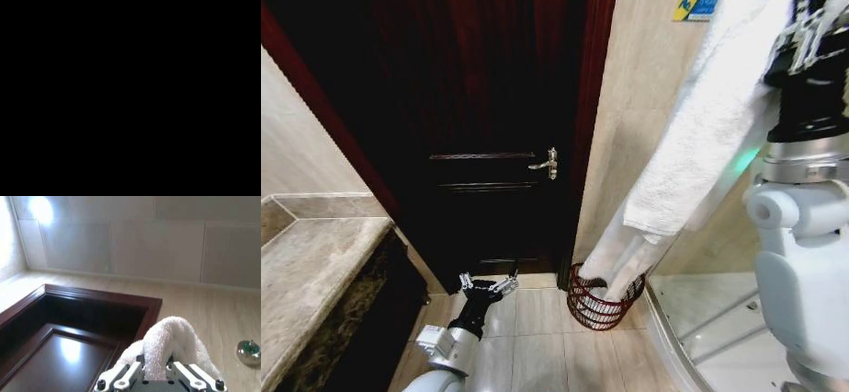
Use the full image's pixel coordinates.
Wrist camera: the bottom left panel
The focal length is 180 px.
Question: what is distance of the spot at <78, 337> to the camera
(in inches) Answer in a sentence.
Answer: From the lens, the spot at <78, 337> is about 40.1 inches away.

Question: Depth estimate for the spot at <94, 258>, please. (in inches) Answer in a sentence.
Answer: In camera coordinates, the spot at <94, 258> has a depth of 51.8 inches.

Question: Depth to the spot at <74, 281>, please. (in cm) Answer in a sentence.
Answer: From where the picture was taken, the spot at <74, 281> is about 132.3 centimeters away.

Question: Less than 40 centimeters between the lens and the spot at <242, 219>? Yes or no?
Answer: No

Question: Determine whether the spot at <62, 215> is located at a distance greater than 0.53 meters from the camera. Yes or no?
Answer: Yes

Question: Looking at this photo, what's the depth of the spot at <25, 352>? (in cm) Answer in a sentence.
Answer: The spot at <25, 352> lies at roughly 95.5 centimeters from the camera.

